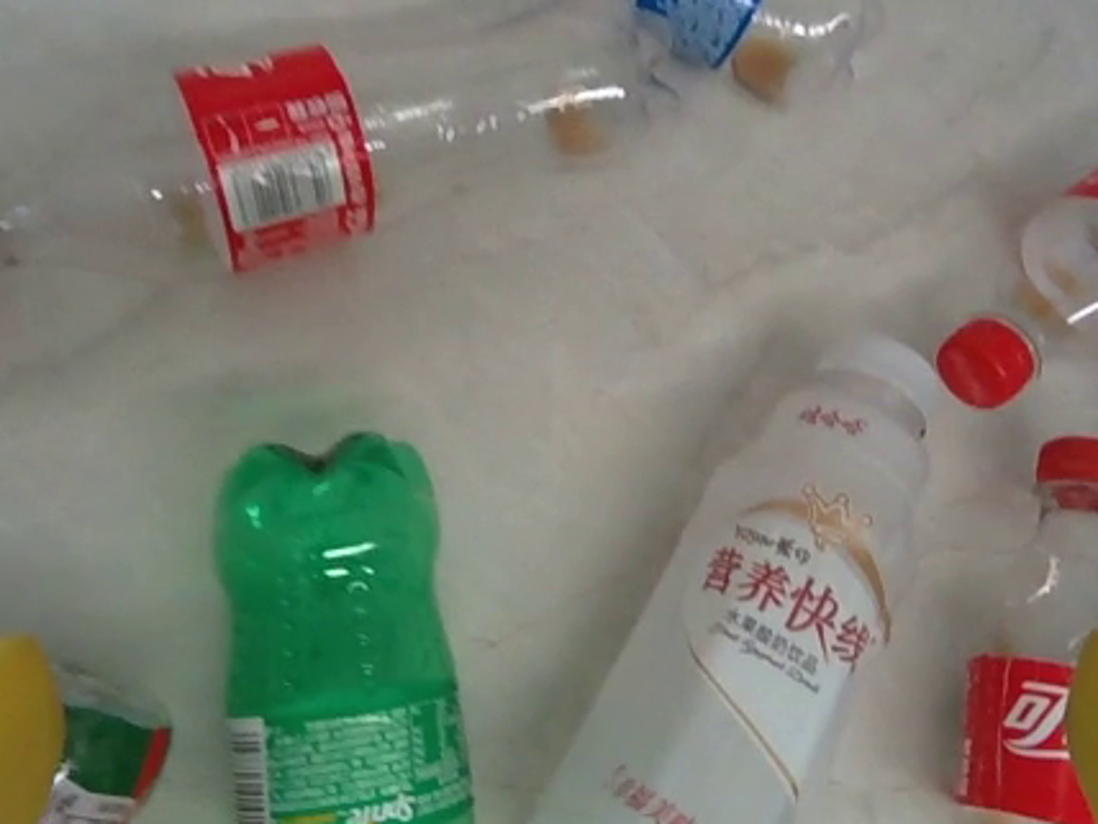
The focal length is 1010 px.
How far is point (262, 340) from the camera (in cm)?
32.6
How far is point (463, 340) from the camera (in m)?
0.344
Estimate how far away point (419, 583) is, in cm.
27.0
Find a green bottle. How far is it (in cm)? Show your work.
Position in the image: (337, 676)
Edge pixels: (228, 688), (455, 670)
Size in pixels = √((455 − 228)² + (688 − 670)²) = 228 px
Actual size ≈ 5.7 cm
Depth = focal length × actual size / size in pixels = 1010 × 5.7 / 228 = 25.2 cm
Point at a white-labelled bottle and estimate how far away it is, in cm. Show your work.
Position in the image: (747, 663)
Edge pixels: (653, 590), (849, 696)
Size in pixels = √((849 − 653)² + (696 − 590)²) = 223 px
Actual size ≈ 6.0 cm
Depth = focal length × actual size / size in pixels = 1010 × 6.0 / 223 = 27.2 cm
